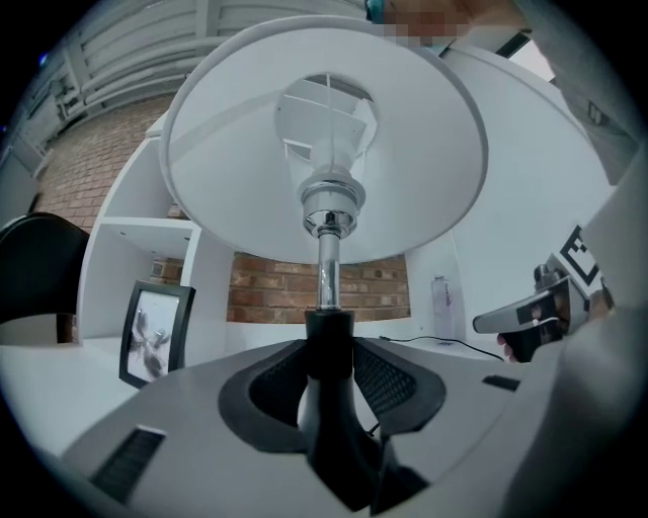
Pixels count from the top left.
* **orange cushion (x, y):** no orange cushion in this image
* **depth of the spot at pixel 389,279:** 67.9 cm
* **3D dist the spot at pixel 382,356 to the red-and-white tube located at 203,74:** not found
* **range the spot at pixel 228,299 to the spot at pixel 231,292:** 2.5 cm
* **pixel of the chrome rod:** 326,268
